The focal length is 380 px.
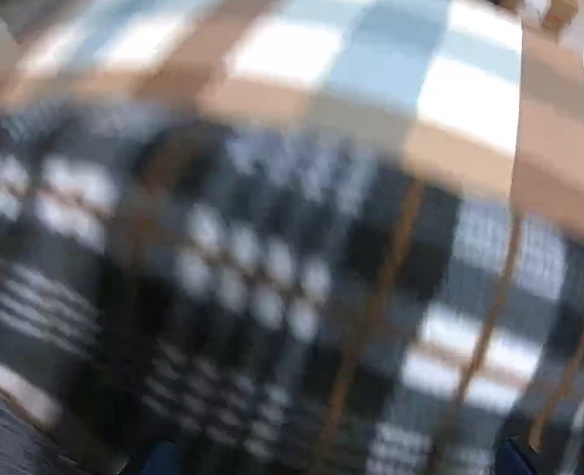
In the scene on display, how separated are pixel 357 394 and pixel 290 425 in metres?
0.03

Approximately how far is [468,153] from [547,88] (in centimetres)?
9.8

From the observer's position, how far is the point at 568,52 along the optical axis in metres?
0.21

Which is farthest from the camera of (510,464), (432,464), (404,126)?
(404,126)

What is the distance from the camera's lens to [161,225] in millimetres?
154

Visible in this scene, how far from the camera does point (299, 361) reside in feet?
0.43

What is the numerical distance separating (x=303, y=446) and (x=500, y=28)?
292mm

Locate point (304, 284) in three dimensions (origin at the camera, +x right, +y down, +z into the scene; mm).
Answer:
(5, 18, 141)

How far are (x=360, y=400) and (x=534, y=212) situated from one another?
11.8 centimetres

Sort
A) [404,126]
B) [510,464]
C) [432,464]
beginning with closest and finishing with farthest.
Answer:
[510,464]
[432,464]
[404,126]

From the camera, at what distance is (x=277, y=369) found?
130mm

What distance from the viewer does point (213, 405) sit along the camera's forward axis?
0.415 ft

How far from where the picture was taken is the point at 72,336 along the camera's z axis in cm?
14.0

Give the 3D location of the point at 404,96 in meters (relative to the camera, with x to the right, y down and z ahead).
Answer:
(0.056, -0.077, 0.183)

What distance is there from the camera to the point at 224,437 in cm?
12.2

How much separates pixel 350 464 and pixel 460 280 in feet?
0.27

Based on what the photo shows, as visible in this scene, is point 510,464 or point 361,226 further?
point 361,226

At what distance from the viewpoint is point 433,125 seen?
17.4cm

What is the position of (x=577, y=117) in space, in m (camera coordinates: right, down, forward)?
(0.170, -0.087, 0.178)

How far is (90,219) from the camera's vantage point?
0.16 meters

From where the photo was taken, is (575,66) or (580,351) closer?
(580,351)

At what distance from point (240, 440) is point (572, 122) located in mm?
245

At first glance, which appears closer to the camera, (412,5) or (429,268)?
(429,268)
